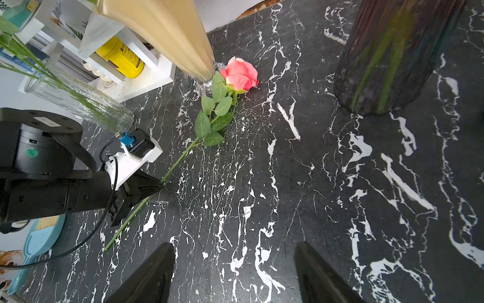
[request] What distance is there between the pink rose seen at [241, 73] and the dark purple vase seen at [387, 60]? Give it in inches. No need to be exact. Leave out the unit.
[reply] 9
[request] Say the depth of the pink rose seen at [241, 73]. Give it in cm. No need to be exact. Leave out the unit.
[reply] 33
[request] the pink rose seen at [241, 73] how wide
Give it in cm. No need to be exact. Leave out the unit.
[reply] 6
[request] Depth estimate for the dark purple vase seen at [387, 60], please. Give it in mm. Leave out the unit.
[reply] 175
